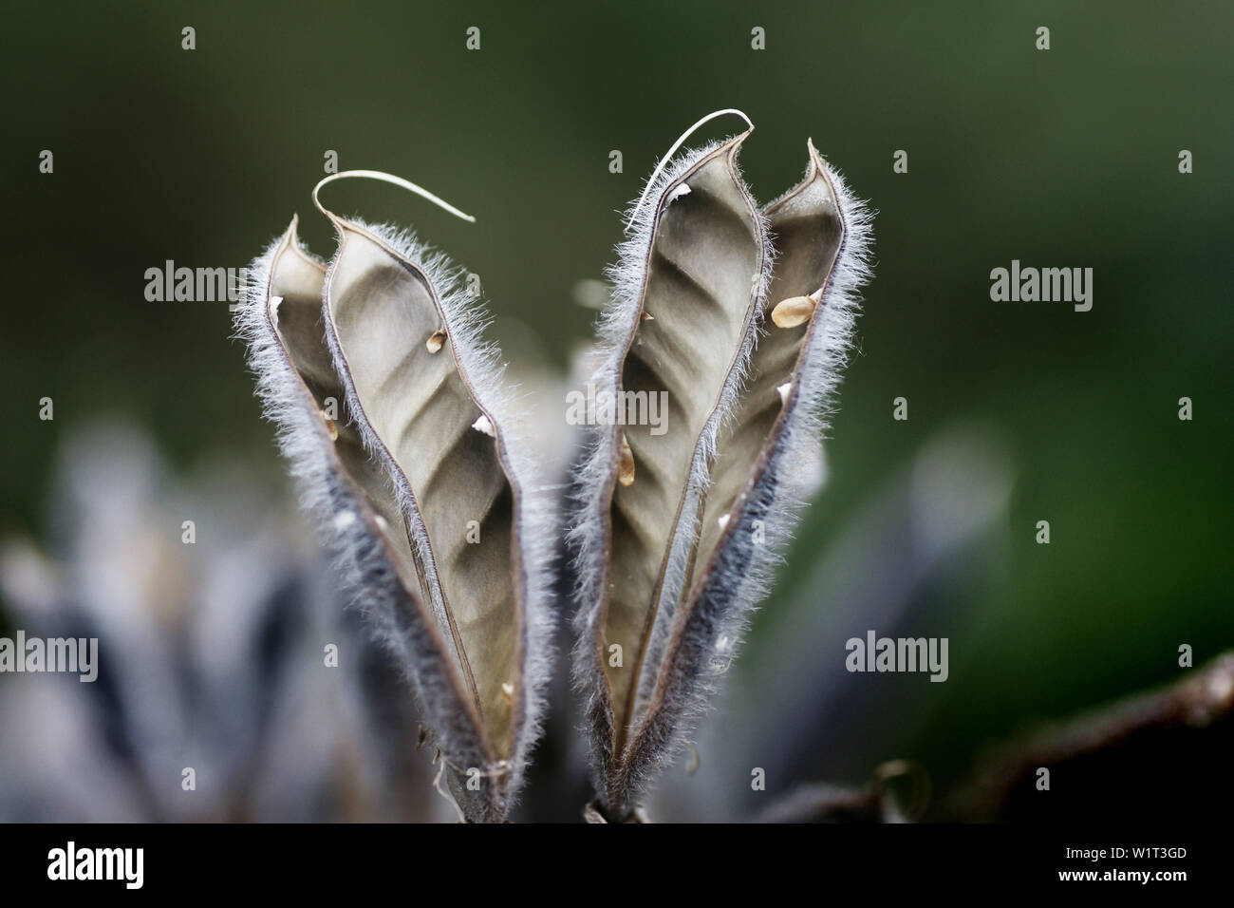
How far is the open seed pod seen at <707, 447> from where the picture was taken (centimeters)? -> About 8.4 centimeters
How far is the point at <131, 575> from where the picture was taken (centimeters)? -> About 11.8 centimeters
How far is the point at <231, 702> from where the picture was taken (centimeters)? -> About 10.9 centimeters
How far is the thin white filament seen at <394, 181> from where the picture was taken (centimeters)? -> About 9.4 centimeters
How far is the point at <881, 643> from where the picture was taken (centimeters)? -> About 12.2 centimeters
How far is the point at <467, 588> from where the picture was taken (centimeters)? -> About 8.3 centimeters
